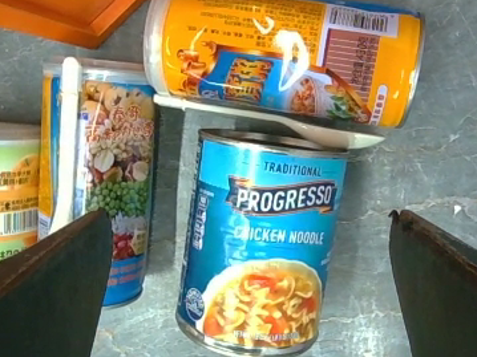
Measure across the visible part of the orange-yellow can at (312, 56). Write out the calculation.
True span ~ 14.0 cm
Opposite edges: (146, 35), (417, 70)
Span in pixels = sqrt((417 - 146)**2 + (70 - 35)**2) = 273 px
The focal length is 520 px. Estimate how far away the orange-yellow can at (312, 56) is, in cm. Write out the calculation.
Distance from the camera = focal length * true span / span in pixels = 520 * 14.0 / 273 = 26.7 cm
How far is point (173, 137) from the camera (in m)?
0.344
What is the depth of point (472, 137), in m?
0.318
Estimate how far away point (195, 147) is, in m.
0.342
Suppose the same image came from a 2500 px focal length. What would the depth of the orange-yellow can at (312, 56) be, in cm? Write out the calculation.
Distance from the camera = focal length * true span / span in pixels = 2500 * 14.0 / 273 = 128.2 cm
